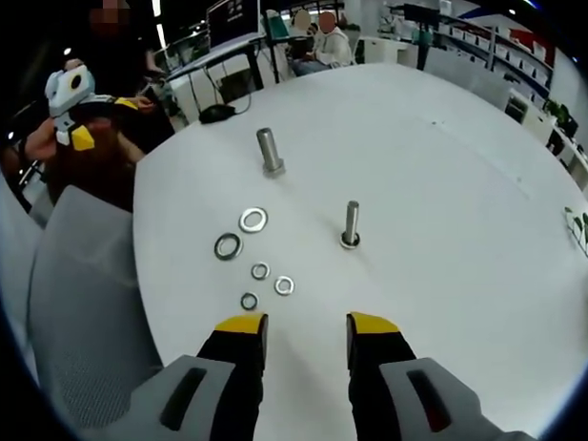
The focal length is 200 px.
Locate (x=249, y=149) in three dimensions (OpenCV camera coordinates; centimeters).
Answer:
(-7.8, -12.3, 33.0)

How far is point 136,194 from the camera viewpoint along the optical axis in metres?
0.34

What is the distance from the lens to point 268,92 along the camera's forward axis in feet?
1.70

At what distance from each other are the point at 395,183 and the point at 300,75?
7.057 feet

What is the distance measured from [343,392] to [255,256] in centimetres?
15.9

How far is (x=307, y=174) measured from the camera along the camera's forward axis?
26.7 centimetres

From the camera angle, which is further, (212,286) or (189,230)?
(189,230)

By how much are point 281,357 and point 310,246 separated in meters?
0.11

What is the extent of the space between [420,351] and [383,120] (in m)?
0.38

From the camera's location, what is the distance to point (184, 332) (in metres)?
0.17

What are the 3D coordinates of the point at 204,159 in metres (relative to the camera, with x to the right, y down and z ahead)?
(-0.168, -0.114, 0.343)

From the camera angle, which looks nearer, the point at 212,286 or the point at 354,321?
the point at 354,321

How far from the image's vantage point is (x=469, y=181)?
218 mm

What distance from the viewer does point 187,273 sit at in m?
0.21

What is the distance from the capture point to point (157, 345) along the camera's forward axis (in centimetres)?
15.9

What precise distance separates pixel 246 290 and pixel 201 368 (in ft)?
0.44

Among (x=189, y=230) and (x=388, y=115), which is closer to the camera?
(x=189, y=230)

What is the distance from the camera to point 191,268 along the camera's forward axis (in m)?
0.21

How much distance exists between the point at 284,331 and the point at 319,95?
0.50m

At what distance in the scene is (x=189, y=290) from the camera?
0.20m

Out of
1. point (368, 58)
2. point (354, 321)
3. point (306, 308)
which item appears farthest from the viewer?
point (368, 58)

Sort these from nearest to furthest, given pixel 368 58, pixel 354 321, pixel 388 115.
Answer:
1. pixel 354 321
2. pixel 388 115
3. pixel 368 58

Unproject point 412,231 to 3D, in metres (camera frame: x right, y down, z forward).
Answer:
(0.127, 0.011, 0.192)
